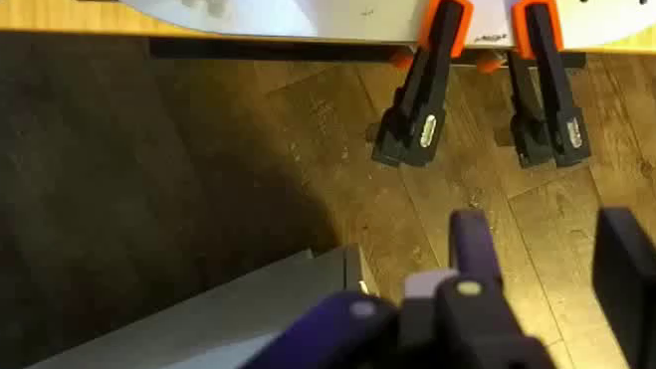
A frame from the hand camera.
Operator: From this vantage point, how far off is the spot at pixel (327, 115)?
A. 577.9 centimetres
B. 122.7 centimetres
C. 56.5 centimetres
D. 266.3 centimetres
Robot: B.
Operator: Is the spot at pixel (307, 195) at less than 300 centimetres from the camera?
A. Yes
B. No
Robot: A.
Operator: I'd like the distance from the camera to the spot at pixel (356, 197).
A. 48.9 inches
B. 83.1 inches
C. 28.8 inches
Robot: A.
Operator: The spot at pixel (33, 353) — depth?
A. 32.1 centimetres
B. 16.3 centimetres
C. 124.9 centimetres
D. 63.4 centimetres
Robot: C.
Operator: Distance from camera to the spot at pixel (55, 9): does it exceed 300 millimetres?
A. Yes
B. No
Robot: A.
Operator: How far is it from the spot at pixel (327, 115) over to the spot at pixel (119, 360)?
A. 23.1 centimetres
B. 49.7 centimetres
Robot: B.
